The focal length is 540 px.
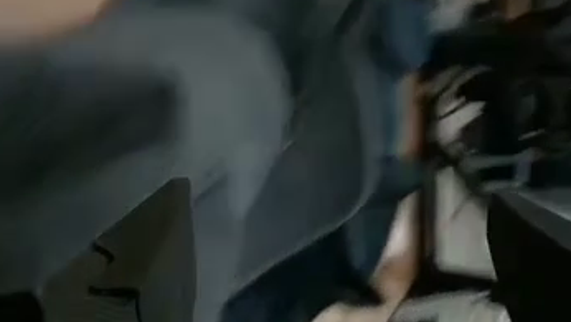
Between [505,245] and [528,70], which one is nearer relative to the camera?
[505,245]

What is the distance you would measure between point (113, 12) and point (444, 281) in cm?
72.5

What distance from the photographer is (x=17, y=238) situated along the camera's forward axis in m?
0.247

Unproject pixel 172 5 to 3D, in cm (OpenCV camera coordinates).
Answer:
(-6.6, -9.2, 31.9)

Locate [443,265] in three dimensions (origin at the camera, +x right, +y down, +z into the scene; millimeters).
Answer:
(261, 171, 873)

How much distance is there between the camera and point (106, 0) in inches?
11.25

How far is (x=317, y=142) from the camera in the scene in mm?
406

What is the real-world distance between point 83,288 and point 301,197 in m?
0.339

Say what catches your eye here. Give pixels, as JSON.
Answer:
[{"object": "hats", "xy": [236, 104]}]

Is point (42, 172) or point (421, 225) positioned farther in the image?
point (421, 225)

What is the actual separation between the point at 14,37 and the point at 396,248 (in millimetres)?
595

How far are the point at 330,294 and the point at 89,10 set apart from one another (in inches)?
11.46

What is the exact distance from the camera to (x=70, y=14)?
269mm

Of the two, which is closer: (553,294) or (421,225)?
(553,294)

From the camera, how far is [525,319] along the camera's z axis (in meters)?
0.091

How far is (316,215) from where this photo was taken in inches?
16.02

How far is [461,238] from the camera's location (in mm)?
870

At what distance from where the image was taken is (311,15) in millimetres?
398
